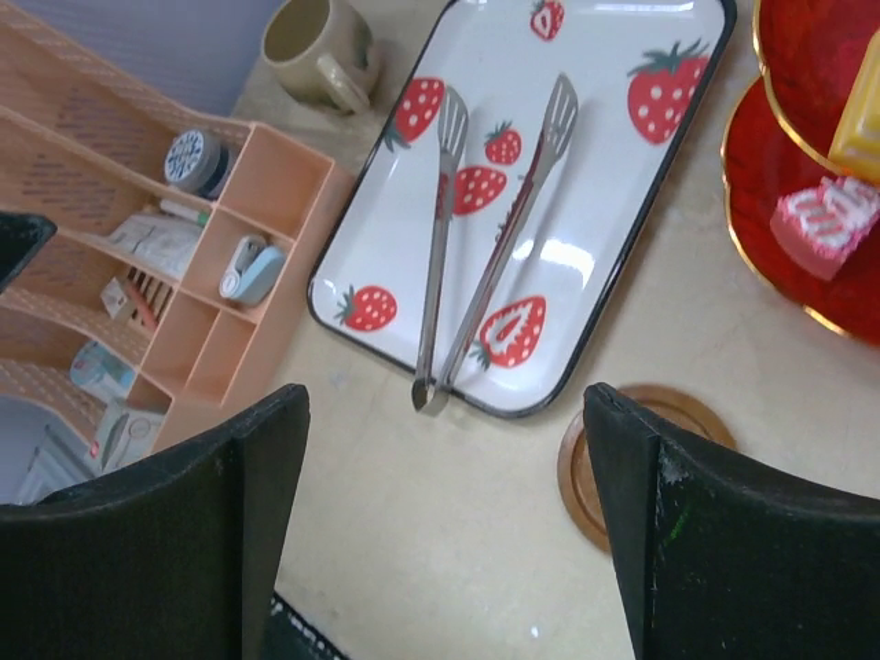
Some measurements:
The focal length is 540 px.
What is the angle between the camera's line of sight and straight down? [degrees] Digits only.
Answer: 33
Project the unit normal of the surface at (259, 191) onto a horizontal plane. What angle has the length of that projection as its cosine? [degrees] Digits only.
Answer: 1
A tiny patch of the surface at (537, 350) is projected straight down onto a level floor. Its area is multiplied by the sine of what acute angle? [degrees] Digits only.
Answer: 89
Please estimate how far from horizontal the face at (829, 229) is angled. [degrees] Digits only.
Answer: 5
